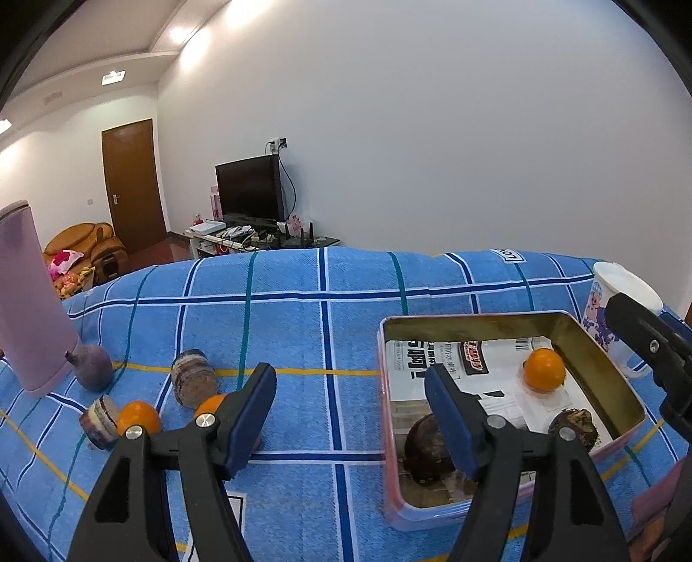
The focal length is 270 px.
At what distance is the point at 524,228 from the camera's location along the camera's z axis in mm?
941

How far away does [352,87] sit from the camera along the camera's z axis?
1.084m

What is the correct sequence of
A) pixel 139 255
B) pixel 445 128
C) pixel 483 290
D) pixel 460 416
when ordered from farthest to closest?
pixel 139 255, pixel 445 128, pixel 483 290, pixel 460 416

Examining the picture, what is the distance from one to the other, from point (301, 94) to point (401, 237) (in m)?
1.092

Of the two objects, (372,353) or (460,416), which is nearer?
(460,416)

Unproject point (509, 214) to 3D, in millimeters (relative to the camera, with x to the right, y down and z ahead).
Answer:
(695, -360, 958)

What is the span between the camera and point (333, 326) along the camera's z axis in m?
0.249

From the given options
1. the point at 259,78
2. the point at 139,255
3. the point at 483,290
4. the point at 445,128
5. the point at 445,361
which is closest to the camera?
the point at 445,361

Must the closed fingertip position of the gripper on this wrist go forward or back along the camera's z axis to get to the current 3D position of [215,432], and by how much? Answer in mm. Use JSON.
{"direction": "back", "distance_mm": 63}

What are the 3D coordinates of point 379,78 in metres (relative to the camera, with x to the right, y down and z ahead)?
(0.155, -1.093, 0.983)

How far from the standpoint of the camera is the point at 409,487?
128 mm

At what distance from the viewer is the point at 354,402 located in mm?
191

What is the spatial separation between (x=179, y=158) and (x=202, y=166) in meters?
0.757

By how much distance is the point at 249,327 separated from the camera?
244 millimetres

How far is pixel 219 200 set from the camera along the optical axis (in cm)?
193.1

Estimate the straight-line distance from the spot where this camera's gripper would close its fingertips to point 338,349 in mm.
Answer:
110

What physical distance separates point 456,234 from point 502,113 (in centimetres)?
62.1

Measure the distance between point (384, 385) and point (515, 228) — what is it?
113.2 centimetres

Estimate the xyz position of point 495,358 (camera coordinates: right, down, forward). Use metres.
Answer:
(0.136, 0.056, 0.215)

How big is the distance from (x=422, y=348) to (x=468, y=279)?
0.314 feet

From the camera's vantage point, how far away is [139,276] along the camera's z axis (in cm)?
27.1

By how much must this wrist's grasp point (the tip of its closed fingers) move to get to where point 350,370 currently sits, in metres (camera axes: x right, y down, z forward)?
(0.002, 0.027, 0.091)

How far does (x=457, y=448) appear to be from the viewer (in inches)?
2.81

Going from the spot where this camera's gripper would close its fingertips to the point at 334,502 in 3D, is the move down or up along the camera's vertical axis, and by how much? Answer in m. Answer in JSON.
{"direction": "down", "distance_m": 0.084}

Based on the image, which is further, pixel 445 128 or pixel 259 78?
pixel 259 78

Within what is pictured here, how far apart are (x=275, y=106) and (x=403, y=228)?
1218mm

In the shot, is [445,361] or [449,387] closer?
[449,387]
